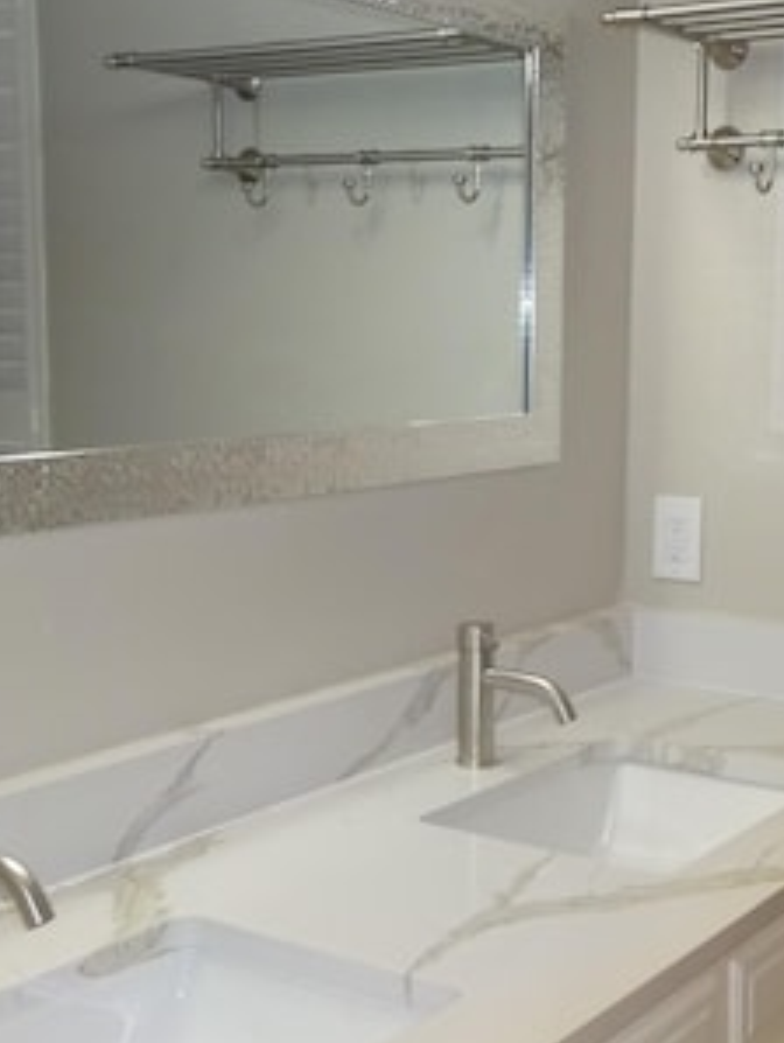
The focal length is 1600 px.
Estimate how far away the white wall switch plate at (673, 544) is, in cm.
235.9
